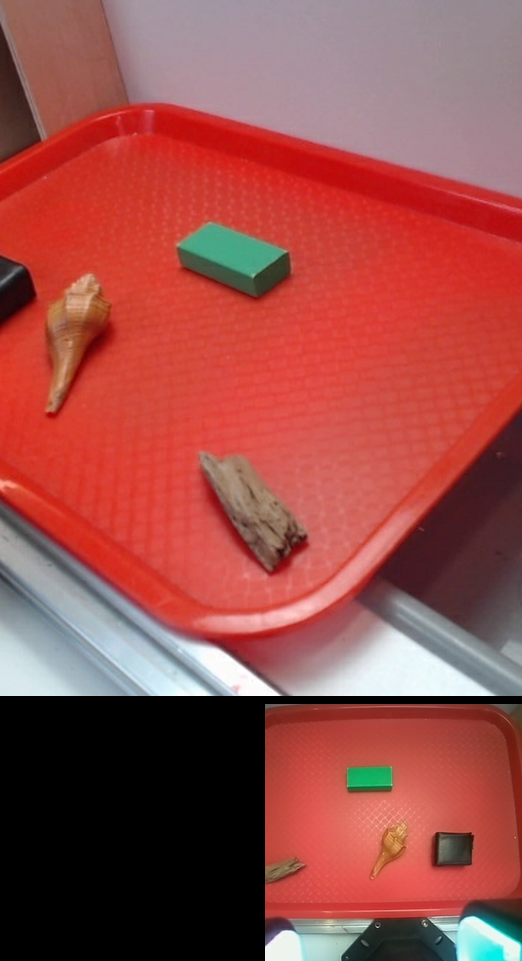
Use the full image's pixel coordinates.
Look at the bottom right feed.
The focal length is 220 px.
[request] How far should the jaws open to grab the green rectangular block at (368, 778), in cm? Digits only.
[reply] 3.3
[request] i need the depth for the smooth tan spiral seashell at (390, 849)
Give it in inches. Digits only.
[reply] 10.6
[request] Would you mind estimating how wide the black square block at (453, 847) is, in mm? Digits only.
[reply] 50
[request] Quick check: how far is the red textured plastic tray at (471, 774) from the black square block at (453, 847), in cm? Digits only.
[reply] 11.1
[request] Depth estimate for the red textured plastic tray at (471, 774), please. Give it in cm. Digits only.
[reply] 30.2
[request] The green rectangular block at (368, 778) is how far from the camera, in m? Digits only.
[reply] 0.289
